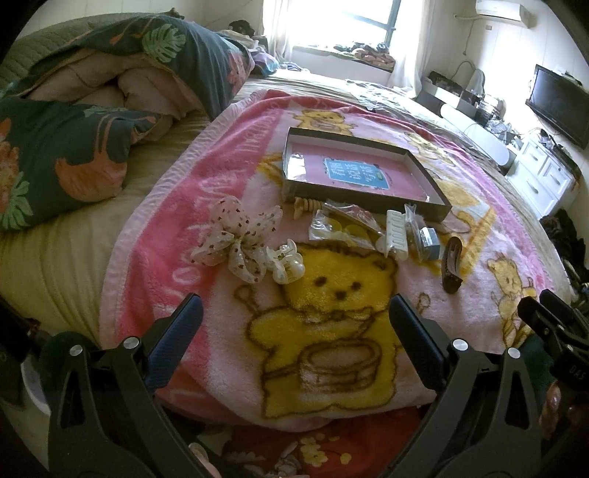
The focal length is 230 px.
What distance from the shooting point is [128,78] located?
329 mm

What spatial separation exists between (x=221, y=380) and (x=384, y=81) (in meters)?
3.302

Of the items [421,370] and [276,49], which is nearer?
[421,370]

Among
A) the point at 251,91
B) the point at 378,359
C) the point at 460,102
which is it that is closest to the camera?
the point at 378,359

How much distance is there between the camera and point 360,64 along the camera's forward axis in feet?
7.209

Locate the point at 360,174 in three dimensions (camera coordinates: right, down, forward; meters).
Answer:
(0.129, -0.117, 0.417)

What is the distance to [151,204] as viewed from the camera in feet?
0.931

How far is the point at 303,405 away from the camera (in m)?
0.173

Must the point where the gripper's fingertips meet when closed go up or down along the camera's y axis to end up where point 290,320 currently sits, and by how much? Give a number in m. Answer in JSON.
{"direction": "down", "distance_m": 0.049}

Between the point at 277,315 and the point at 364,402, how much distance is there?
0.134m

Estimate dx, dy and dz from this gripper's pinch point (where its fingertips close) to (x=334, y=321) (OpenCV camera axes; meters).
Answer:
(0.041, 0.053, 0.082)

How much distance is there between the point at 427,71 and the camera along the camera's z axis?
2037mm

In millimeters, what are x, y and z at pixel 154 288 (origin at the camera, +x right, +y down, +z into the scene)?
(-146, 57, 201)

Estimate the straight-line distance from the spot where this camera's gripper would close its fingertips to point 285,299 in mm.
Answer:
97

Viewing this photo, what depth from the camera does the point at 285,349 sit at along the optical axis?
7.68 inches

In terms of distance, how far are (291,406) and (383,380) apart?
0.323 ft

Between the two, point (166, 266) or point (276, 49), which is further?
point (276, 49)

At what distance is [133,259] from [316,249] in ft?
0.723

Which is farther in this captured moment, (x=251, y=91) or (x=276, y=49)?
(x=276, y=49)

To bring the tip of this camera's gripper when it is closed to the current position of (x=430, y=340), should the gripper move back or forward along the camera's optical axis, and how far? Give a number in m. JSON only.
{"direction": "back", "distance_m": 0.062}

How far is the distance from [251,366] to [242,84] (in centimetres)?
66.2

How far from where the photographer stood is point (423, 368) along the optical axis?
0.066 m

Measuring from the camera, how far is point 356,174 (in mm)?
416

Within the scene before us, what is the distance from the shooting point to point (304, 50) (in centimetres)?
212.0

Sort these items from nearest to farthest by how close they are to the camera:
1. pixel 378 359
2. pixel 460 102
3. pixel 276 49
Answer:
1. pixel 378 359
2. pixel 460 102
3. pixel 276 49

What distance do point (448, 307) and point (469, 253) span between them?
0.152 meters

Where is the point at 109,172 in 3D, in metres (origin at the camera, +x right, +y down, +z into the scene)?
(-0.314, -0.105, 0.281)
